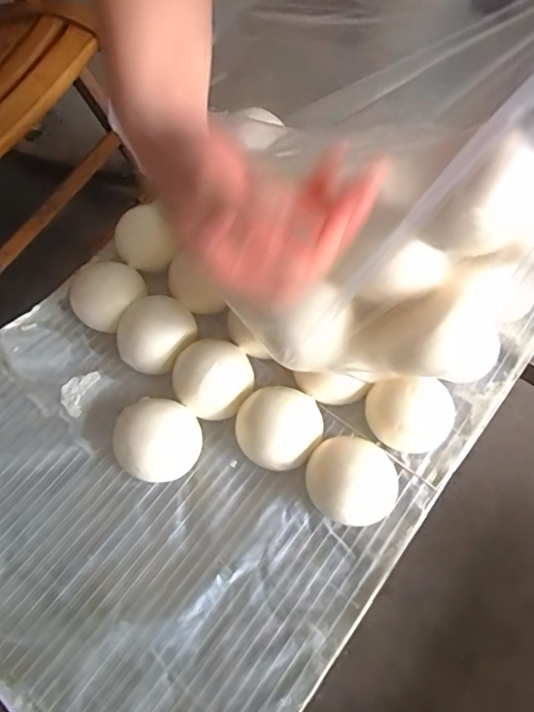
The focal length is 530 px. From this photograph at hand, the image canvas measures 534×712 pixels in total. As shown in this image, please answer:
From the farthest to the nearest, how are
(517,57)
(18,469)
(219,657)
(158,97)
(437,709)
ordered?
1. (437,709)
2. (18,469)
3. (219,657)
4. (517,57)
5. (158,97)

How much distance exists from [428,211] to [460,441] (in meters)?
0.324

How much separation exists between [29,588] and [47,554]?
0.034 meters

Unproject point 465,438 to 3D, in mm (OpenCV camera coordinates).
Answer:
(210, 87, 561)

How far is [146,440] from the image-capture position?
533 millimetres

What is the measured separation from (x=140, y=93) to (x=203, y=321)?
38.1 centimetres

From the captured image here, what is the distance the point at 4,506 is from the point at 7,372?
0.152 meters

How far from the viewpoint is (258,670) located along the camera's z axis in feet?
1.611

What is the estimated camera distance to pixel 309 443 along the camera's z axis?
0.540 m

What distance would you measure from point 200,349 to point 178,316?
5.2 cm

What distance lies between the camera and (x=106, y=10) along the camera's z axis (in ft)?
0.871

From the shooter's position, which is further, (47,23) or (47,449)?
(47,23)

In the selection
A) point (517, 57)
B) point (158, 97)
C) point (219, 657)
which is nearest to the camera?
point (158, 97)

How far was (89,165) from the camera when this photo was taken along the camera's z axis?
3.226 ft

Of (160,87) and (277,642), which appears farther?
(277,642)

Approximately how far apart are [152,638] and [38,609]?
0.386 feet

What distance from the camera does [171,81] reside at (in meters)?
0.267

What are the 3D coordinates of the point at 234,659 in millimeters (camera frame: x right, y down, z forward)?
(-31, 283, 495)

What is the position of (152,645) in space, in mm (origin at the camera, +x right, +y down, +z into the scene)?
(-109, 275, 504)

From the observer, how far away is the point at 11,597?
1.721 ft

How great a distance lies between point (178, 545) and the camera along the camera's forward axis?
1.771 feet

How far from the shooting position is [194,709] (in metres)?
0.481

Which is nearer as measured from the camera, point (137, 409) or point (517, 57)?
point (517, 57)
